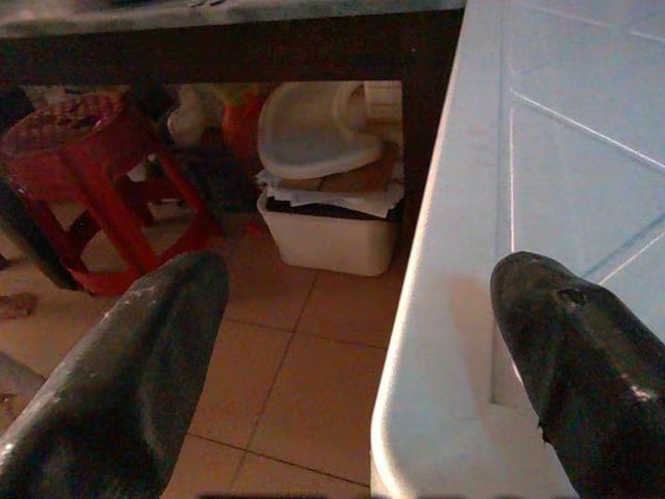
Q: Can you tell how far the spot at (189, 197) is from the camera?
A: 97.5 cm or so.
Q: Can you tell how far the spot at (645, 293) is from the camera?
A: 11.7 cm or so.
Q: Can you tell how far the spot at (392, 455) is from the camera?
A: 9.1 cm or so.
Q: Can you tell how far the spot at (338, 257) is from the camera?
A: 93.8 cm or so.
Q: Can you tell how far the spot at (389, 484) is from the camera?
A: 8.8 cm or so.
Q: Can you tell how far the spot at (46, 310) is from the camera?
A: 101.5 cm or so.
